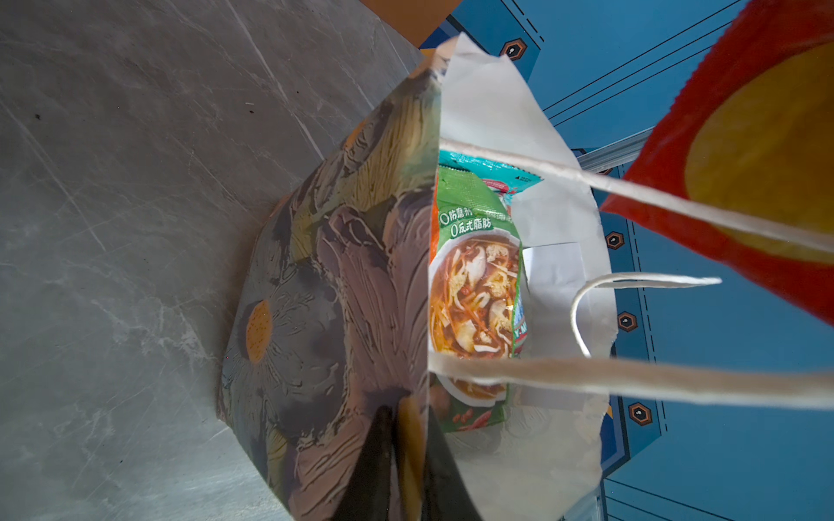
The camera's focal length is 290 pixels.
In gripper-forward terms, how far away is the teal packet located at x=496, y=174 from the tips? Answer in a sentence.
The approach-axis offset between the TCP and the teal packet located at x=496, y=174 is 0.129 m.
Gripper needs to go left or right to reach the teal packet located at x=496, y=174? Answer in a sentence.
In the photo, the teal packet located at x=496, y=174 is found to the right of the gripper.
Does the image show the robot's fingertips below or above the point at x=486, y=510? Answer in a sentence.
The robot's fingertips appear above the point at x=486, y=510 in the image.
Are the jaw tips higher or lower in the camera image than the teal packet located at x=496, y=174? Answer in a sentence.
In the camera image, the jaw tips appear lower than the teal packet located at x=496, y=174.
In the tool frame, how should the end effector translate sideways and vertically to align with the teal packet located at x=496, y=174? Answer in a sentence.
In the gripper frame, pointing the fingers straight at the teal packet located at x=496, y=174 calls for a shift of 0.059 m right and 0.047 m up.
